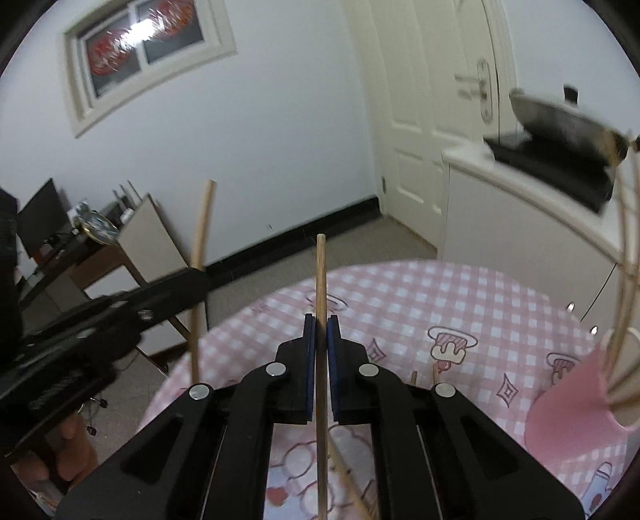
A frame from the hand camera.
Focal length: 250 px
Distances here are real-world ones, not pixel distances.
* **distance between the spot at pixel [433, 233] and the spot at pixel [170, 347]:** 1534 millimetres
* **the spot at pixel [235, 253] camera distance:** 1547 millimetres
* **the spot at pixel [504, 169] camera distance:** 335 millimetres
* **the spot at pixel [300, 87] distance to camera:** 1127 millimetres
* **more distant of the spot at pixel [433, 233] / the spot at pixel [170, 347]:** The spot at pixel [433, 233]
